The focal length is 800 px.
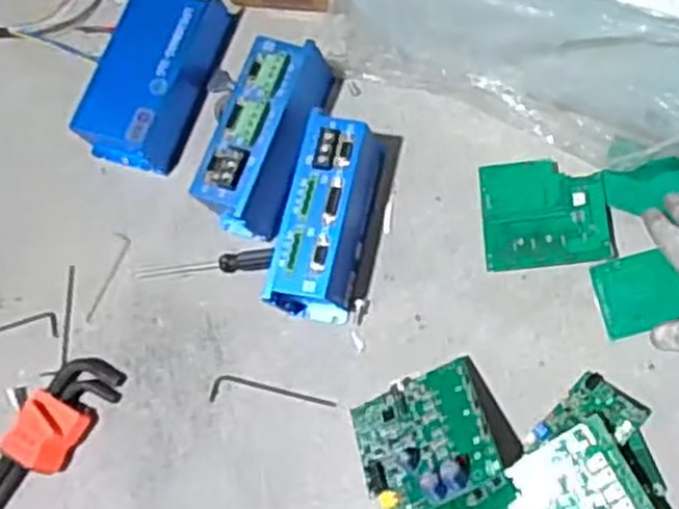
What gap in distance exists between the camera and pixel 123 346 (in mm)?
738

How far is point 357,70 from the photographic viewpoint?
0.74 metres

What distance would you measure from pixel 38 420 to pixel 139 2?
0.36 metres

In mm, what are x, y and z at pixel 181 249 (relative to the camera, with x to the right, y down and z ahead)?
(-125, -6, 745)

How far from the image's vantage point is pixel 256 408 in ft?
2.27

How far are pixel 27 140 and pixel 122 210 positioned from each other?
0.11m

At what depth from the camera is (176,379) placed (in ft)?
2.36

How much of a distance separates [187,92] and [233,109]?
0.301 feet

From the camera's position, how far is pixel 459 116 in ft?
2.32

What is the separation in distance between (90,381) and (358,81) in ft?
1.10

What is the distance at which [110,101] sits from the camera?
29.22 inches

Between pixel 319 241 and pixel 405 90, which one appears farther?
pixel 405 90

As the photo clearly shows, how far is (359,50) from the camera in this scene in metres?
0.73

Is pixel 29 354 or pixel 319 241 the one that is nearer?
pixel 319 241

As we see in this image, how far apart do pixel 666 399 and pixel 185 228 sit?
433 mm

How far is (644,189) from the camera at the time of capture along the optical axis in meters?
0.64

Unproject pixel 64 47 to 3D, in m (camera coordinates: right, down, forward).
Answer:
(-0.240, -0.194, 0.818)

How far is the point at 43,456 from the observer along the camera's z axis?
2.329 ft

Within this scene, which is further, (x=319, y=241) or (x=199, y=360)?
(x=199, y=360)

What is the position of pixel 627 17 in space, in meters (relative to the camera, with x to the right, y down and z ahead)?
(0.193, -0.161, 0.505)

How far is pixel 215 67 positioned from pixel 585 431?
463 millimetres
